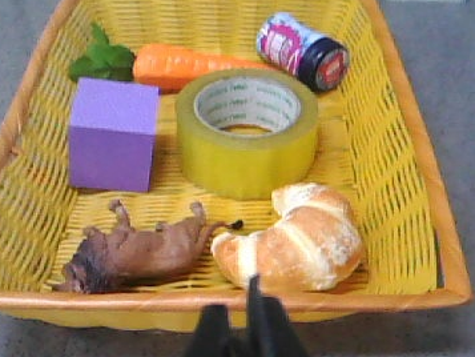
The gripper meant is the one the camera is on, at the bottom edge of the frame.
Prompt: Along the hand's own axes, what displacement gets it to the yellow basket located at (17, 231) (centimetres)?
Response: Shift 14.1cm to the left, 11.1cm down and 28.1cm forward.

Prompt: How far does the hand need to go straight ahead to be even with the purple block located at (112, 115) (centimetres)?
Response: 35.0cm.

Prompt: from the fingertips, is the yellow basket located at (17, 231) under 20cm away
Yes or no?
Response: No.

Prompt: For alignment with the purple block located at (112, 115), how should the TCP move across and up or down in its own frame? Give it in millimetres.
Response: The alignment correction needed for the purple block located at (112, 115) in the gripper frame is 90mm to the left and 54mm down.

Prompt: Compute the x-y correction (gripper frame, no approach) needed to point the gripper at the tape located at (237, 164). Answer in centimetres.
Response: The sideways and vertical offset from the gripper's axis to the tape located at (237, 164) is 0.1cm to the left and 8.7cm down.

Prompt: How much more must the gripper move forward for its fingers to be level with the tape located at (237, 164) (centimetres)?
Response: About 33.9cm along the axis.

